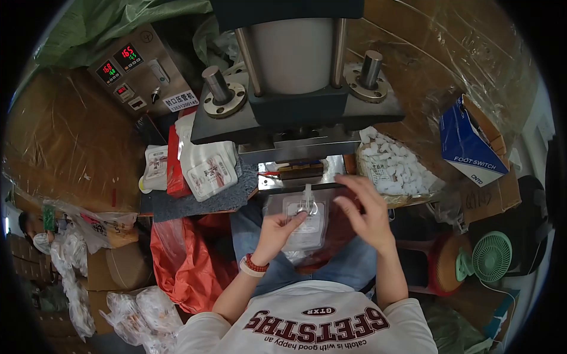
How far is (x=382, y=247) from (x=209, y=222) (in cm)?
65.0

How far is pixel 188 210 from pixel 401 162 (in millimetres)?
576

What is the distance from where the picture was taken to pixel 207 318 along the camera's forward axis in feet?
0.83

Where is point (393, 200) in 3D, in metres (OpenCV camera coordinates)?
(0.248, 0.051, 0.357)

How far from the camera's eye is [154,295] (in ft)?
1.85

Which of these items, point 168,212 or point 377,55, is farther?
point 168,212

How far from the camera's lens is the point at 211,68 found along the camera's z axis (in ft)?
0.52

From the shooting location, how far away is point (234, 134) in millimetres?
189

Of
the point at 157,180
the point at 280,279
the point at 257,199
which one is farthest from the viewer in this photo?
the point at 257,199

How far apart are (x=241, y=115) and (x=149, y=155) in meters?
0.48

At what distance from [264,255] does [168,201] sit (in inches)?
13.60

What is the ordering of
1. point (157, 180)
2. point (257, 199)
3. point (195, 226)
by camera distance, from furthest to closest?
1. point (257, 199)
2. point (195, 226)
3. point (157, 180)

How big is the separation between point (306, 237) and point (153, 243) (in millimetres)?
682

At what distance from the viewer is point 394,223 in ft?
3.29

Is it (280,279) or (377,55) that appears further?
(280,279)

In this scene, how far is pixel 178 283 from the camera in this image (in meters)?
0.47

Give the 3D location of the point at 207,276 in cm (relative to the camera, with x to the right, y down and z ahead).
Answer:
(-27.1, 35.4, 54.1)

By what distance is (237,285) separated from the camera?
1.066 feet

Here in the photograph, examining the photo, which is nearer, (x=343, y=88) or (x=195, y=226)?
(x=343, y=88)

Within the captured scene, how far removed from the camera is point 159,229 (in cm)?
62.6

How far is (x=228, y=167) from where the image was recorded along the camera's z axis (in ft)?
1.49

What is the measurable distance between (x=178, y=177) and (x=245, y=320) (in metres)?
0.38

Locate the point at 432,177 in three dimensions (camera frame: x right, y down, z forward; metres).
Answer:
(0.358, -0.001, 0.332)
